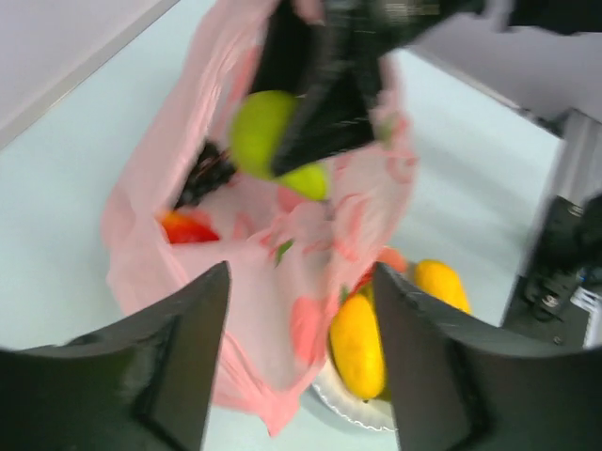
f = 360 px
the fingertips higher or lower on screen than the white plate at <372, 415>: Higher.
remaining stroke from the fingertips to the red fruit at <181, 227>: 8.1 inches.
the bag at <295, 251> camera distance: 17.2 inches.
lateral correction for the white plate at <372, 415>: 3.0 inches right.
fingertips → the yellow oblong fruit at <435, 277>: 12.7 inches.
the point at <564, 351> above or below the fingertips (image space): Below.
